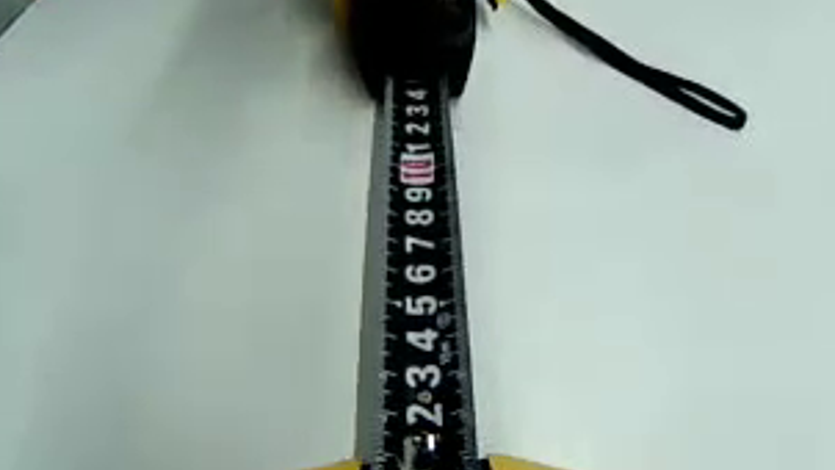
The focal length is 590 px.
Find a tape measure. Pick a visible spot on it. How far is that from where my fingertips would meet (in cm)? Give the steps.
Where the fingertips would meet: pixel (450, 455), depth ≈ 12.5 cm
Tape measure: pixel (418, 432), depth ≈ 12.5 cm
Forward = object depth − fingertip depth = 12.5 − 12.5 = 0.0 cm
Right of the fingertips ≈ -0.7 cm
Down from the fingertips ≈ -0.6 cm
Straight-line distance = √(forward² + right² + down²) = √(0.0² + (-0.7)² + (-0.6)²) = 0.9 cm
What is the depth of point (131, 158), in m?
0.201
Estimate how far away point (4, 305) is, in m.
0.152
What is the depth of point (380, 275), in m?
0.158
